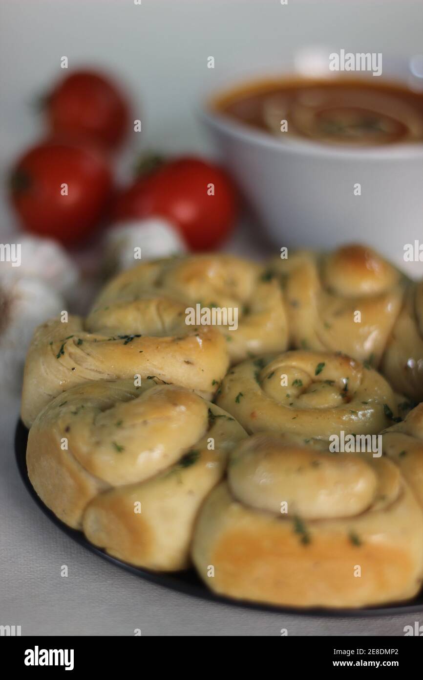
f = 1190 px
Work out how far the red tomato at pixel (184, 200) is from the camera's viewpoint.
Depth: 59.0cm.

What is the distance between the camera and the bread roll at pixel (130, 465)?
Maybe 38.2cm.

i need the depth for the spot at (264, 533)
36.8cm.

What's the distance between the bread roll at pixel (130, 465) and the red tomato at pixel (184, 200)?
~23.6cm

